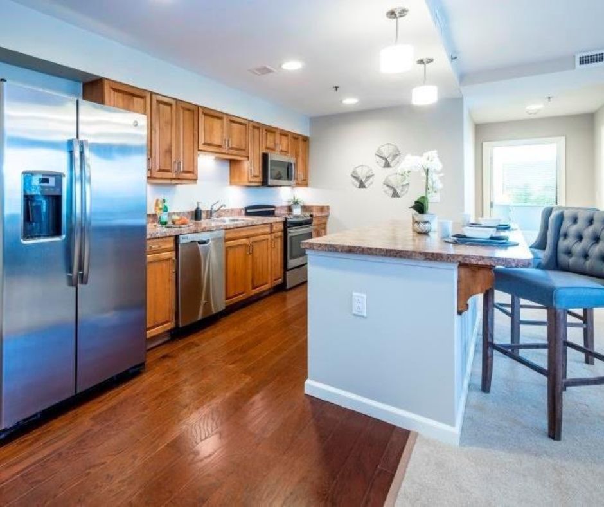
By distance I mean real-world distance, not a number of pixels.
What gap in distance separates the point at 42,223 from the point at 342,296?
1.65m

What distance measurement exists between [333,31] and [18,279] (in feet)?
8.62

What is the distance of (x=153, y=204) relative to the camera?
3.76m

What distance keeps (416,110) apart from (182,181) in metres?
3.27

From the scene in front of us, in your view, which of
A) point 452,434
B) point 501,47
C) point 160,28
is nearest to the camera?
point 452,434

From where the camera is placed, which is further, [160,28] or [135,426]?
[160,28]

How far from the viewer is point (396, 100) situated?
4918mm

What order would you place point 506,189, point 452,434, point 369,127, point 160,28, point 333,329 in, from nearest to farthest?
1. point 452,434
2. point 333,329
3. point 160,28
4. point 369,127
5. point 506,189

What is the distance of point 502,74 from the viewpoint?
4180 mm

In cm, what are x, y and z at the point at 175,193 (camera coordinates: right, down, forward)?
(-133, -63, 403)

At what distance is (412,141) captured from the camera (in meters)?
5.19

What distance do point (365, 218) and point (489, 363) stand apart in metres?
3.59

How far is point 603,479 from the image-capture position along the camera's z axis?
1.59 meters

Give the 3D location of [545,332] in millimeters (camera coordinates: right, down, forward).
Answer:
(2092, 683, 3285)

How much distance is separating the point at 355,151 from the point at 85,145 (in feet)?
13.5

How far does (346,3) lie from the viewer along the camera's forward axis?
248 centimetres

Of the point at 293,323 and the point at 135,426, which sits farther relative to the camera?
the point at 293,323

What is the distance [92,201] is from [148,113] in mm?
1444

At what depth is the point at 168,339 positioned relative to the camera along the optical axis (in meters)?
3.23

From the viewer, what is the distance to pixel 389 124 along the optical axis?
5.34m

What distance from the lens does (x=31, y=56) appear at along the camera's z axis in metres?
2.59

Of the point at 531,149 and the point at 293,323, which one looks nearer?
the point at 293,323

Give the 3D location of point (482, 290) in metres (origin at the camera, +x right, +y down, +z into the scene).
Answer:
(0.85, 0.17, 1.80)
